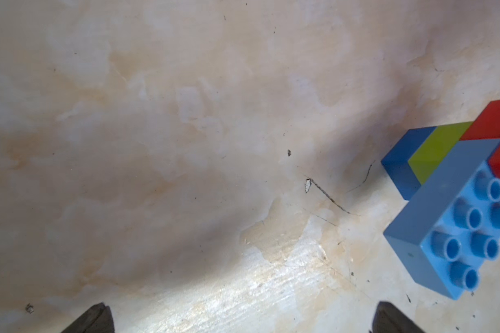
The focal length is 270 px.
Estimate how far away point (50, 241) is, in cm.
12.0
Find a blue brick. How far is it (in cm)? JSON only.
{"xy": [459, 213], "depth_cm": 11.3}
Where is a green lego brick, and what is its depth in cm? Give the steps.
Location: (428, 155)
Endpoints: (414, 173), (456, 123)
Size in the image = sqrt((456 - 414)^2 + (173 - 123)^2) = 65 px
Actual size: about 3.5 cm
Depth = focal length * actual size / size in the image = 270 * 3.5 / 65 = 14.5 cm
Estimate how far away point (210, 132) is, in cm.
14.1
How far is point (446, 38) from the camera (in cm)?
19.0
